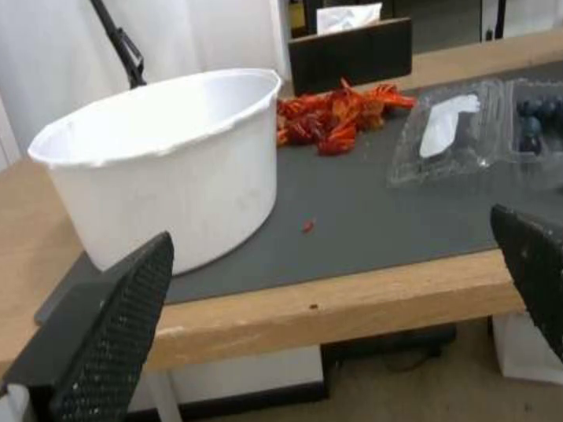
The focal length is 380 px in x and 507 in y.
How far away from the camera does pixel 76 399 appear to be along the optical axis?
74 millimetres

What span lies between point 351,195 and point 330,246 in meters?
0.075

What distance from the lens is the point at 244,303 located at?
28.1cm

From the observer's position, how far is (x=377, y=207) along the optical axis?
13.81 inches

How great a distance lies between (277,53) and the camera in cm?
82.1

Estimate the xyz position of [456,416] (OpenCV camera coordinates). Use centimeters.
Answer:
(49.7, 43.7, 107.2)

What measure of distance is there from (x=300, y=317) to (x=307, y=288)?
2.4 centimetres

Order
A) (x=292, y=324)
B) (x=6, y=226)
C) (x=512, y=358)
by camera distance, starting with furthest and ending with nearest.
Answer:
1. (x=512, y=358)
2. (x=6, y=226)
3. (x=292, y=324)

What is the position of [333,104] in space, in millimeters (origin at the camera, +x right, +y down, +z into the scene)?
(73, -112, 532)

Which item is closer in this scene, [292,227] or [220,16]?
[292,227]

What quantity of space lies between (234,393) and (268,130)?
99.5 centimetres

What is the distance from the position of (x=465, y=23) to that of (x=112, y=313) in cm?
308.3

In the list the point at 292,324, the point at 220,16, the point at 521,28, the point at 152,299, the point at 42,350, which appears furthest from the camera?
the point at 521,28

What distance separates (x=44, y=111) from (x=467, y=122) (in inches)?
36.30

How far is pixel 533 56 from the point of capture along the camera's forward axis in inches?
25.82

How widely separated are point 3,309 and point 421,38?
9.391ft

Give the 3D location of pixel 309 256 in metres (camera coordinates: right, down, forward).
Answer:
(0.022, 0.028, 0.310)

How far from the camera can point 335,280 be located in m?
0.283

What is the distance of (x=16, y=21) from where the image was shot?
33.14 inches

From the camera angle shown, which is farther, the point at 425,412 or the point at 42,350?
the point at 425,412

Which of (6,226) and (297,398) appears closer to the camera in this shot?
(6,226)

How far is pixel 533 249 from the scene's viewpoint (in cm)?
9.7

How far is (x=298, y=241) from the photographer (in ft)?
1.080
